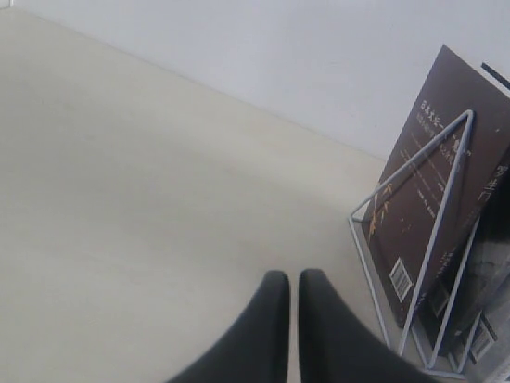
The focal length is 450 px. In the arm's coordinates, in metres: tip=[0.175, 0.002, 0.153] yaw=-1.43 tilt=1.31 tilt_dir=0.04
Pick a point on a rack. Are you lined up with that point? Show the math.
Rack: pixel (439, 220)
Spot straight below the gripper: below the image
Offset right in the image: about 0.156 m
Offset up in the image: about 0.212 m
Image right, in the arm's axes = (cos(yaw), sin(yaw)) = (cos(-1.43), sin(-1.43)) = (0.140, -0.990)
Image up, in the arm's axes = (-sin(yaw), cos(yaw)) = (0.990, 0.140)
Move = offset right * image right + offset up * image up = 0.156 * (0.140, -0.990) + 0.212 * (0.990, 0.140) = (0.232, -0.125) m
Goal = tip + move = (0.175, 0.002) + (0.232, -0.125) = (0.407, -0.123) m
Length of the move = sqrt(0.232^2 + (-0.125)^2) = 0.264 m
Lined up (within 0.02 m)? 0.264 >= 0.02, so no
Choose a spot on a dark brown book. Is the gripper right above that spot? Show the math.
Dark brown book: pixel (445, 177)
Spot straight below the gripper: below the image
Offset right in the image: about 0.154 m
Offset up in the image: about 0.239 m
Image right, in the arm's axes = (cos(yaw), sin(yaw)) = (cos(-1.43), sin(-1.43)) = (0.140, -0.990)
Image up, in the arm's axes = (-sin(yaw), cos(yaw)) = (0.990, 0.140)
Move = offset right * image right + offset up * image up = 0.154 * (0.140, -0.990) + 0.239 * (0.990, 0.140) = (0.258, -0.119) m
Goal = tip + move = (0.175, 0.002) + (0.258, -0.119) = (0.433, -0.117) m
Length of the move = sqrt(0.258^2 + (-0.119)^2) = 0.284 m
Lined up (within 0.02 m)? 0.284 >= 0.02, so no
